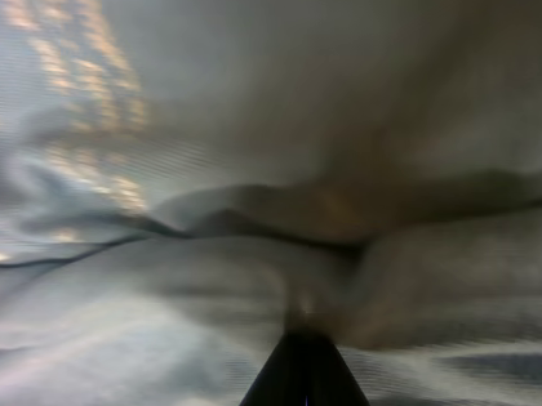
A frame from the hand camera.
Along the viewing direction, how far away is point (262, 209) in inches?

3.9 inches

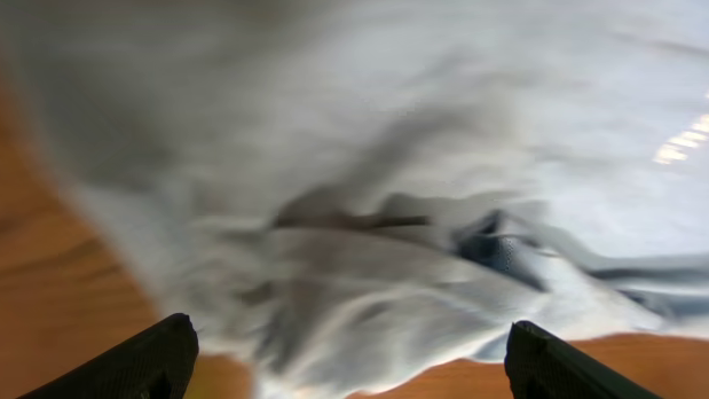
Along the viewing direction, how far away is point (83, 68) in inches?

3.8 inches

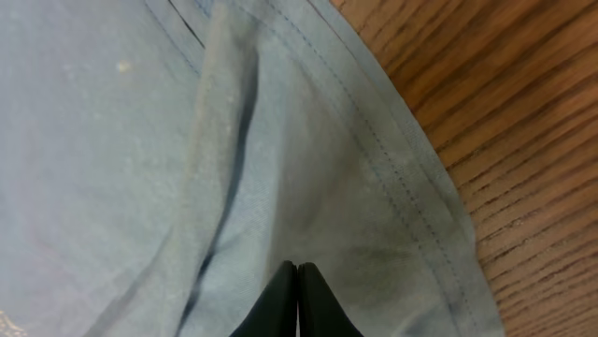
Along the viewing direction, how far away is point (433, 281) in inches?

5.0 inches

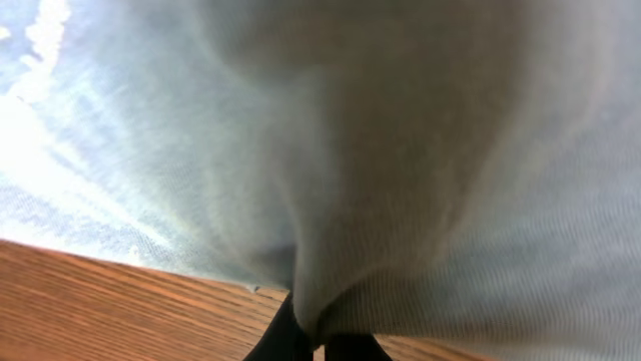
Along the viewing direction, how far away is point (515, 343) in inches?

4.0 inches

